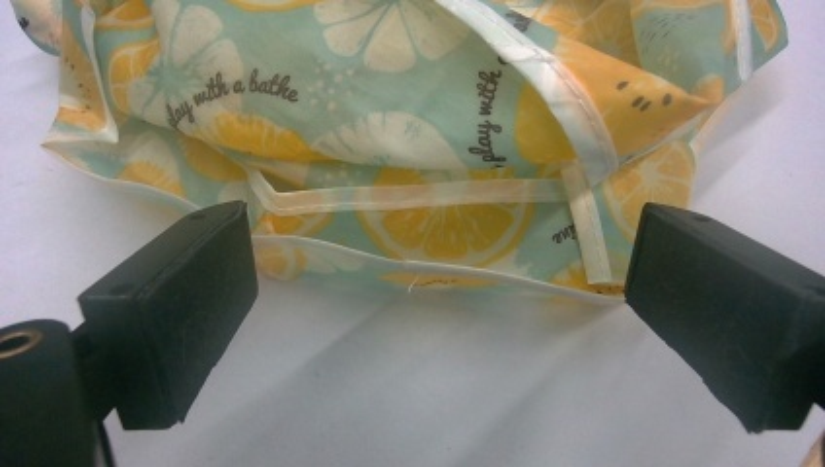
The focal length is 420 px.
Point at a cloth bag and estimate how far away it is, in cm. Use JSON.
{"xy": [444, 139], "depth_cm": 10.4}
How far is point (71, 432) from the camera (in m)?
0.05
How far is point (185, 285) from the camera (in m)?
0.07
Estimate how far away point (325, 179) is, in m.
0.12
